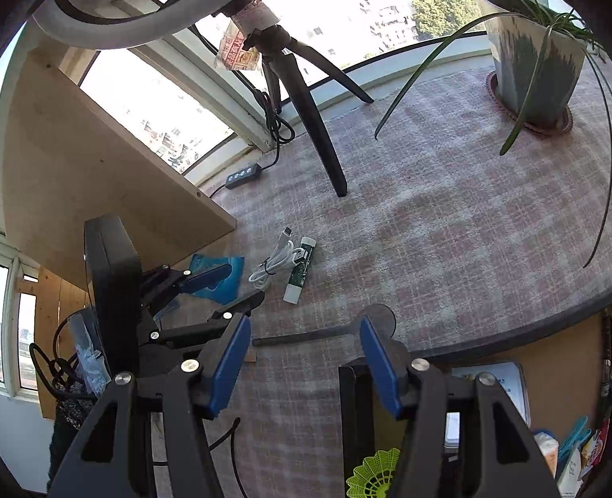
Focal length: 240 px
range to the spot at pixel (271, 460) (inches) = 8.1
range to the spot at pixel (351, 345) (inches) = 8.3
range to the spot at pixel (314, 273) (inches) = 10.0
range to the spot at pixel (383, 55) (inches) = 10.6
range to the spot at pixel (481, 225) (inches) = 7.2
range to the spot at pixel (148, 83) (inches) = 8.9
